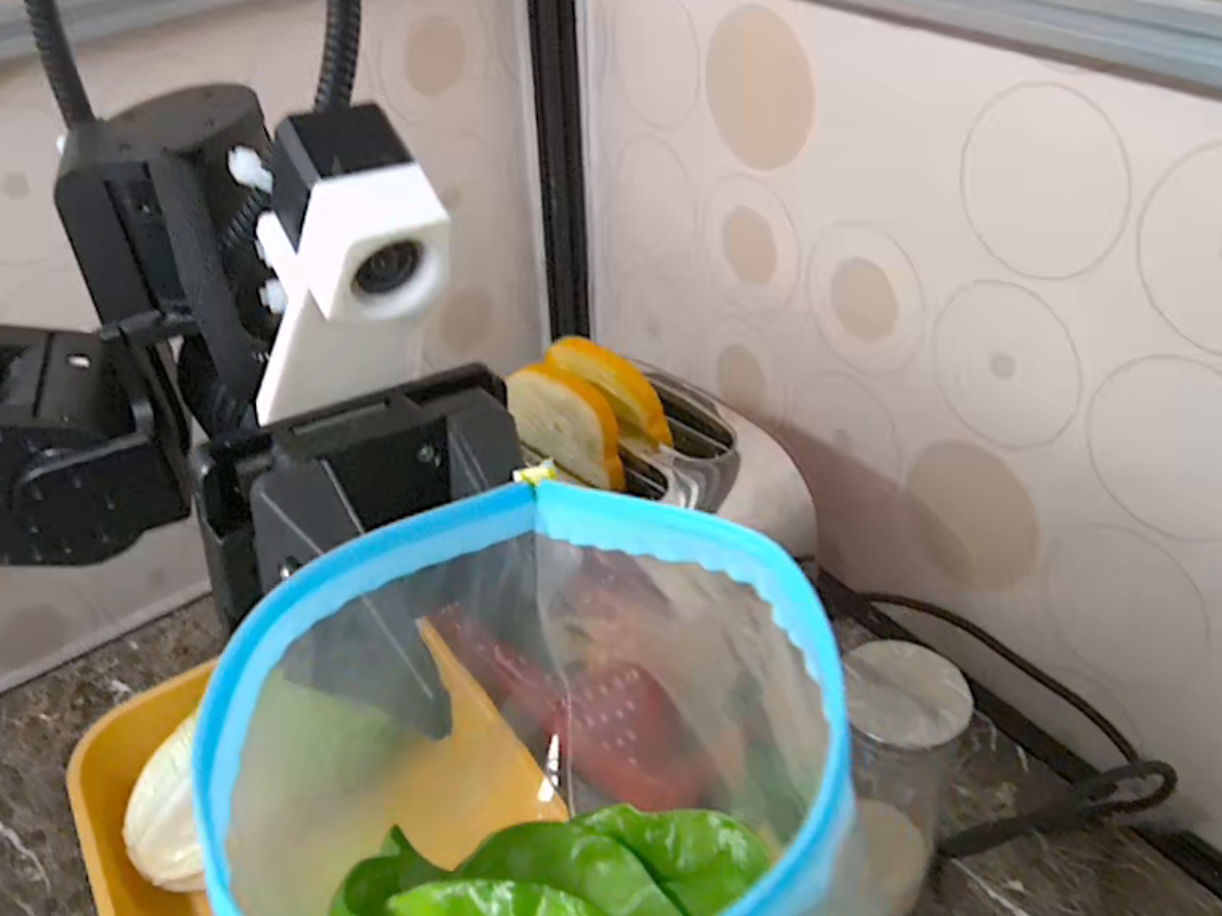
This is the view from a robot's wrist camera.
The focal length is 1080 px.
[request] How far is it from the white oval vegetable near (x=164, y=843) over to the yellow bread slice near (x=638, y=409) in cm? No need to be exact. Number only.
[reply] 38
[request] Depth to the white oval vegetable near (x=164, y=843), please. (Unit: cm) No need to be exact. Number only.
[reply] 64
